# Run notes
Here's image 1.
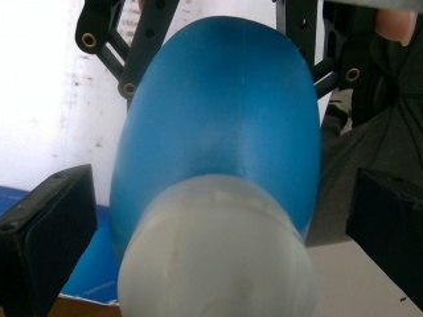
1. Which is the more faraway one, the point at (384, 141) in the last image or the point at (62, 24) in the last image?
Probably the point at (384, 141) in the last image.
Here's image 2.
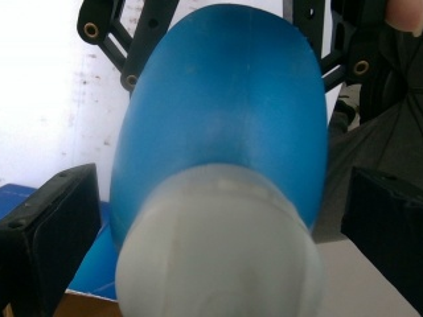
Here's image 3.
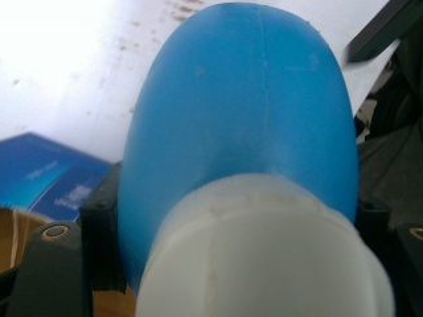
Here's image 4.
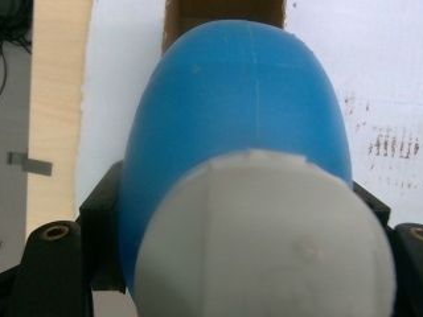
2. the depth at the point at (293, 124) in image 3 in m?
0.075 metres, roughly.
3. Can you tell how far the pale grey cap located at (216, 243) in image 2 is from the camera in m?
It's about 0.056 metres away.
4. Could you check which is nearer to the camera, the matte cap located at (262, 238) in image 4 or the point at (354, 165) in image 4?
The nearer one is the matte cap located at (262, 238) in image 4.
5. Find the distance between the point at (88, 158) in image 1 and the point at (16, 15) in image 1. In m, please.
Around 0.180 metres.
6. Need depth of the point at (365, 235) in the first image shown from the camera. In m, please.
The camera is 0.092 metres from the point at (365, 235) in the first image shown.
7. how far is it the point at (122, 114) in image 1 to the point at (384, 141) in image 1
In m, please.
Best guess: 0.389 metres.
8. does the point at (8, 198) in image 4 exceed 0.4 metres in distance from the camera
Yep.
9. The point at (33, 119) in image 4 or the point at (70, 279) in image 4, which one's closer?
The point at (70, 279) in image 4.
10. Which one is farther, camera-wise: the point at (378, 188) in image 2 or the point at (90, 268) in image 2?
The point at (90, 268) in image 2 lies farther out.
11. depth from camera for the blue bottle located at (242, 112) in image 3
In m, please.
Close to 0.075 metres.
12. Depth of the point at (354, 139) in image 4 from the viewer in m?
0.427 metres.
